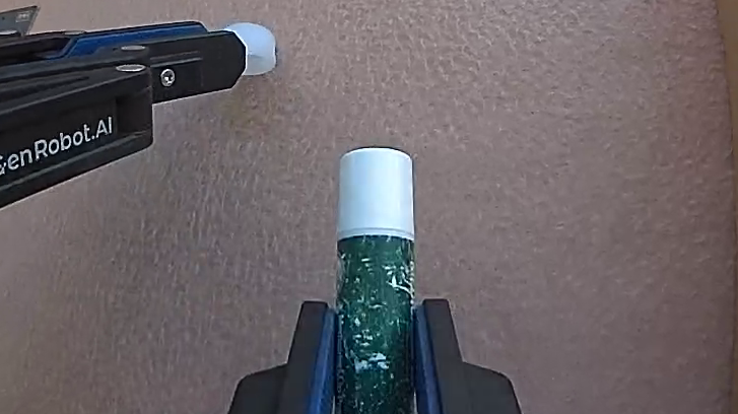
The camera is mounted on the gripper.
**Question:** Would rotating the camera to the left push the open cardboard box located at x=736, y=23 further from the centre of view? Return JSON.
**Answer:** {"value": "yes"}

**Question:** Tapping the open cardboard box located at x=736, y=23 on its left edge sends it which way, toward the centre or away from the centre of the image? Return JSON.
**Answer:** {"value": "away from the centre"}

